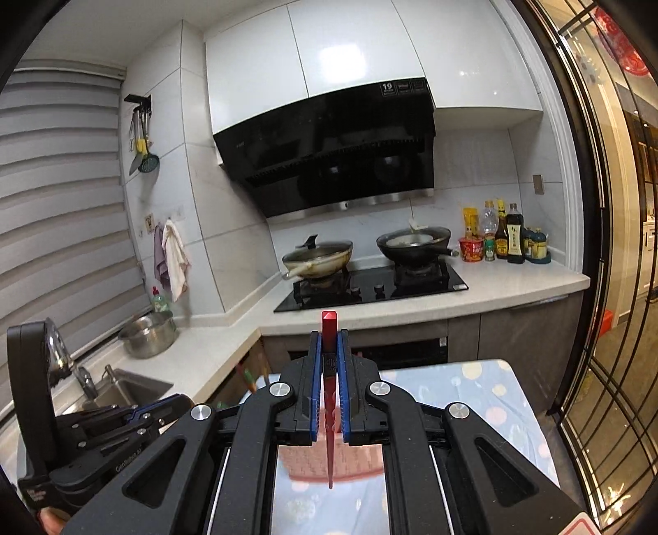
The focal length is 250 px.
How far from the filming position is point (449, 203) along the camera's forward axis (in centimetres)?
118.5

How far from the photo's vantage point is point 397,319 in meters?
0.797

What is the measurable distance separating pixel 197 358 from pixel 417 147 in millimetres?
1175

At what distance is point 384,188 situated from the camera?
1.155 m

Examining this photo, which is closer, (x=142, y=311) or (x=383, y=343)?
(x=383, y=343)

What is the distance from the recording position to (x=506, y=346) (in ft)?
2.486

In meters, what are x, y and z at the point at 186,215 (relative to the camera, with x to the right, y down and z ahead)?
(-0.554, -0.236, 0.854)

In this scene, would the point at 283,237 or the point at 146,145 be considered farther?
the point at 283,237

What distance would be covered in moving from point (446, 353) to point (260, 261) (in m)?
0.971

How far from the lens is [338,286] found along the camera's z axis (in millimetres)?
1106

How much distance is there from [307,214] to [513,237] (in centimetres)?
102.3

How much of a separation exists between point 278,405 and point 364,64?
3.508 ft

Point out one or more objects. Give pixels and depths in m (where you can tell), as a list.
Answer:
- red chopstick (329,412)
- pink holder (300,461): 0.326 m

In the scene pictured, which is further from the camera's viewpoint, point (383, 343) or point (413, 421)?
point (383, 343)

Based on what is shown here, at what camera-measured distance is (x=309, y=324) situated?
867mm

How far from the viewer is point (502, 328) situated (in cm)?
74.2

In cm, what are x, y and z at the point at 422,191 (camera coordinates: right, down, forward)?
(45.1, -42.1, 115.3)

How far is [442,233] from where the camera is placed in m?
0.956
